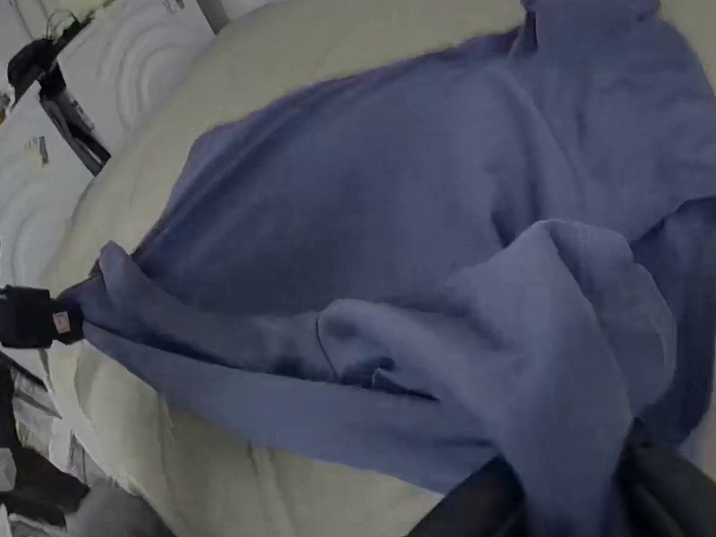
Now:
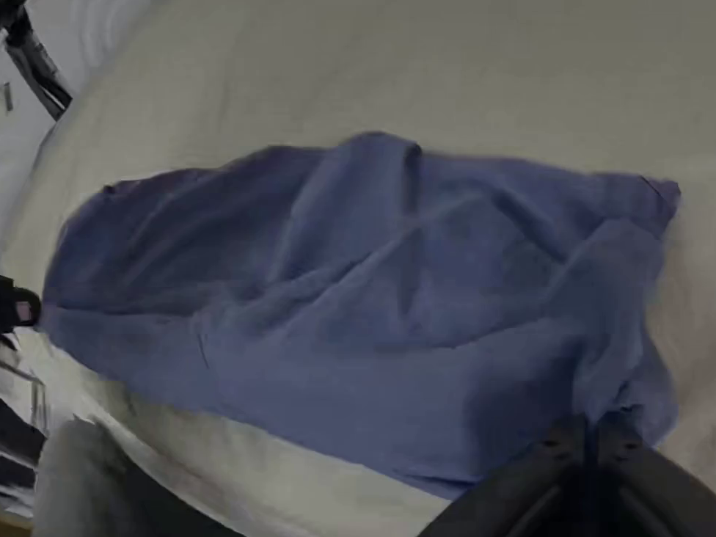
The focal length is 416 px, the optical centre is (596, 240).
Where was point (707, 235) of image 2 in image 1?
out of view
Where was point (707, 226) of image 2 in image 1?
out of view
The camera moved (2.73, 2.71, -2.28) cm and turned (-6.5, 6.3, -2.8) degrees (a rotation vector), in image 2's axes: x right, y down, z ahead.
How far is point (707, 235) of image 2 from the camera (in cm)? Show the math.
Match in image 1: out of view, so can't triangulate
Depth ≈ 23.4 cm
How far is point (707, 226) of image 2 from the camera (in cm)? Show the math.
Match in image 1: out of view, so can't triangulate
Depth ≈ 23.7 cm
